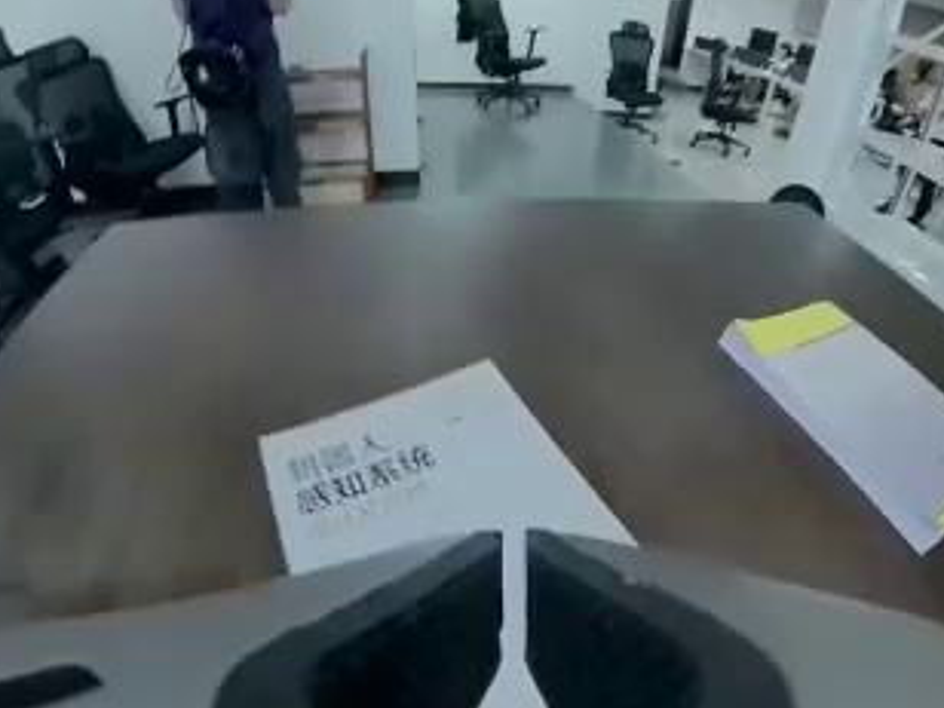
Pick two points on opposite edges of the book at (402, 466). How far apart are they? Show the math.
True size ≈ 20.4 cm
Endpoints: (268, 480), (558, 450)
Apparent size = √((558 - 268)² + (480 - 450)²) = 292 px
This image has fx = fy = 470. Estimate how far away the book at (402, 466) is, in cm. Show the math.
Depth = focal length · true size / apparent size = 470 · 20.4 / 292 = 32.8 cm
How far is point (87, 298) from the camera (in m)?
0.435
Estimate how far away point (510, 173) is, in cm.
289.9
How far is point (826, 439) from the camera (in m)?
0.336
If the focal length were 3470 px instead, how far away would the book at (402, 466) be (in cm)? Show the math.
Depth = focal length · true size / apparent size = 3470 · 20.4 / 292 = 242.4 cm
